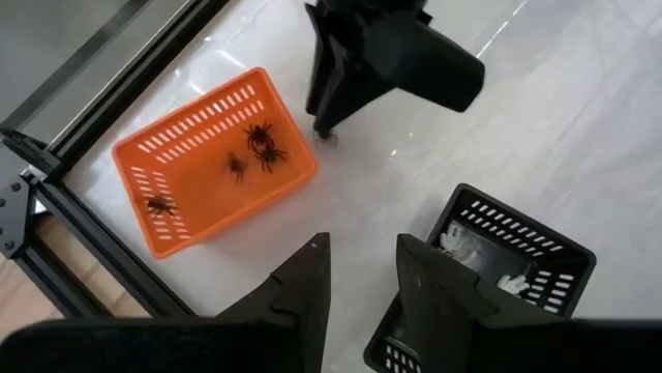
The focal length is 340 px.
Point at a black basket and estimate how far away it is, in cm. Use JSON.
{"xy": [520, 248], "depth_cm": 28.7}
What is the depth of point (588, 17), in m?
0.337
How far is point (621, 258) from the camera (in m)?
0.289
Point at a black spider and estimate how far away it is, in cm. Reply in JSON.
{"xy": [270, 154], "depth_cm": 33.2}
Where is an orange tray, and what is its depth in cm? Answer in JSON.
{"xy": [171, 159], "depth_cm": 33.1}
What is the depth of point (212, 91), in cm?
29.1
